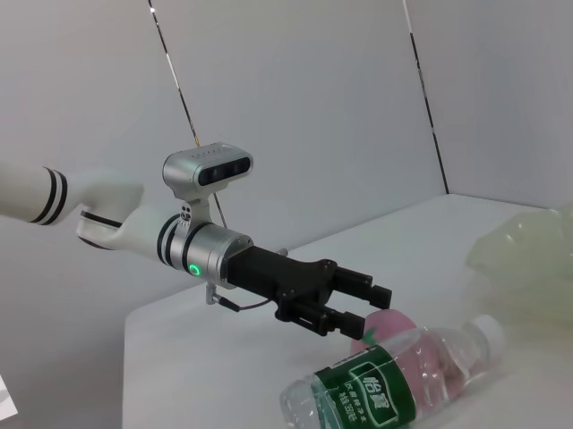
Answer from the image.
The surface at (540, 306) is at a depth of 497 millimetres.
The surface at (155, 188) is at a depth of 869 millimetres.
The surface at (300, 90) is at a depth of 890 millimetres.
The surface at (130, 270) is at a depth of 881 millimetres.
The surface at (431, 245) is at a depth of 771 millimetres.
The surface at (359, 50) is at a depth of 899 millimetres.
